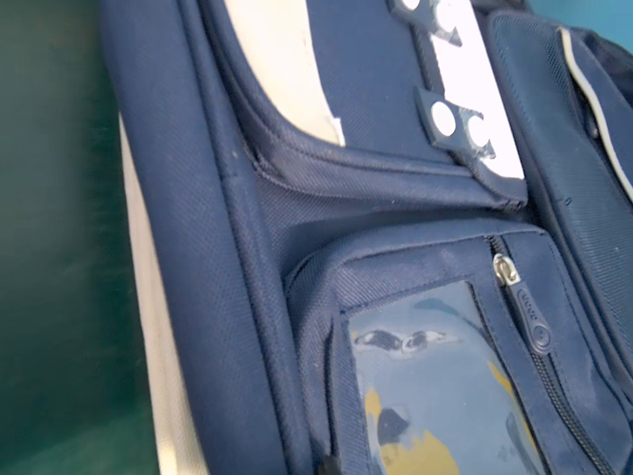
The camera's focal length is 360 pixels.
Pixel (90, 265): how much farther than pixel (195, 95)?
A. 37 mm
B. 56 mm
A
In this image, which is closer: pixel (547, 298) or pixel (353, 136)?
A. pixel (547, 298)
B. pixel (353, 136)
B
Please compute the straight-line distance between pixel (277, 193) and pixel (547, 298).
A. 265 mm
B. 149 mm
B
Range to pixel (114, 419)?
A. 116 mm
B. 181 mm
A
